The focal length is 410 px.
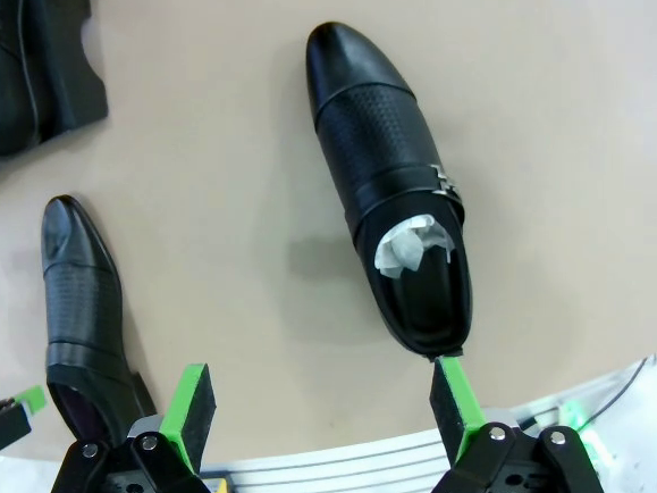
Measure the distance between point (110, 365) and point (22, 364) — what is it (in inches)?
8.15

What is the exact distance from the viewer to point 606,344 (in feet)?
1.180

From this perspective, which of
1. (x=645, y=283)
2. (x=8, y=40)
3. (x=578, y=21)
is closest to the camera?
(x=8, y=40)

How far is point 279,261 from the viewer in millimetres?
366

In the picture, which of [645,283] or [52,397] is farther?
[645,283]

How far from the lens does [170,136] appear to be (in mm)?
351

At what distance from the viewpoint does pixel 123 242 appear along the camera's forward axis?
373 mm

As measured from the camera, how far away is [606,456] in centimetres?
44.0

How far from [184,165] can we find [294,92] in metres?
0.119

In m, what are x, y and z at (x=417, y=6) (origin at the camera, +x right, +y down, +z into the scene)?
(0.079, -0.212, 0.317)

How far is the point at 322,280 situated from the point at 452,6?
10.85 inches

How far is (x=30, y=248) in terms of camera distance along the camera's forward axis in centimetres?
38.2

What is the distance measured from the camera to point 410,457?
21.34 inches

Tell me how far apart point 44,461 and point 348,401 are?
47.1 cm

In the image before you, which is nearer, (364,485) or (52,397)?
(52,397)

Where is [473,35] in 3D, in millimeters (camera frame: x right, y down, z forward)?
(130, -187, 318)

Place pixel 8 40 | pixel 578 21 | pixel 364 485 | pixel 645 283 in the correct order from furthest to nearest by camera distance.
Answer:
pixel 364 485 > pixel 645 283 > pixel 578 21 > pixel 8 40

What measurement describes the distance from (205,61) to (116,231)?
0.185 m

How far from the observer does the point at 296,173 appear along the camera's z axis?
35.1 centimetres

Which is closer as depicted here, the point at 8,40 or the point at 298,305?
the point at 8,40

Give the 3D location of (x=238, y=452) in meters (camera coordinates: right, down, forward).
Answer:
(-0.098, 0.227, 0.407)

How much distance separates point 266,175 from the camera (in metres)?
0.353

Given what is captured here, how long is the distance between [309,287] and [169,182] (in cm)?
16.2
